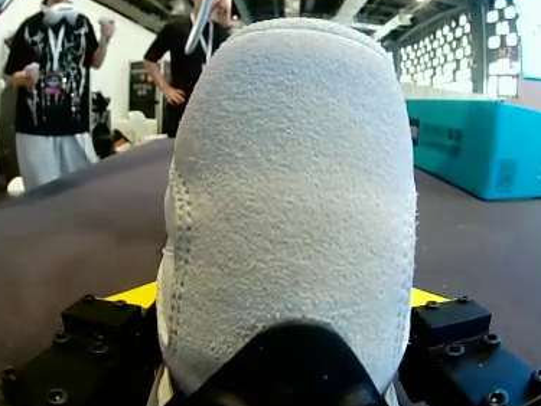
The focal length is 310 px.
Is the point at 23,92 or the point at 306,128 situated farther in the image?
the point at 23,92

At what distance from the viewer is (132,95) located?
13.399 feet

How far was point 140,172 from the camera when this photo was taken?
46.4 cm

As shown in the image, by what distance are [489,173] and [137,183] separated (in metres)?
0.492

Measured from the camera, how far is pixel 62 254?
0.641 ft

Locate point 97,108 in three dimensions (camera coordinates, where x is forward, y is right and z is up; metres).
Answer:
(2.812, -1.900, 0.979)

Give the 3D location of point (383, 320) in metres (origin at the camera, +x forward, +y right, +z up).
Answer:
(0.058, 0.023, -0.025)

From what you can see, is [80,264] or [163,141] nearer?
[80,264]

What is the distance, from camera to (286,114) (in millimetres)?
59

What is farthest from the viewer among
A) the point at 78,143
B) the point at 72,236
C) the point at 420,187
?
the point at 78,143

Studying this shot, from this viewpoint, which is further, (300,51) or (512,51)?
(512,51)

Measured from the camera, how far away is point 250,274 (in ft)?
0.187

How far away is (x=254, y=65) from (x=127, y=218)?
25.9 centimetres

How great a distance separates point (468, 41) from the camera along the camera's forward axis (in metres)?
4.904

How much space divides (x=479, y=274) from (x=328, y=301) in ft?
0.639

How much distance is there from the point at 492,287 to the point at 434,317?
146mm

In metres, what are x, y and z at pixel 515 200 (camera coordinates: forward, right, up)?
(0.342, 0.360, -0.008)

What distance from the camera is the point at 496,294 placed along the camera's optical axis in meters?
0.157

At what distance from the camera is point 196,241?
0.198 feet

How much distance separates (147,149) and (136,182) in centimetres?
32.4

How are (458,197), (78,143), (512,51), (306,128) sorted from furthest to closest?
(512,51) → (78,143) → (458,197) → (306,128)

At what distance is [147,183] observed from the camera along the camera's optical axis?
0.398 meters

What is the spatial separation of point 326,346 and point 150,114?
14.925ft
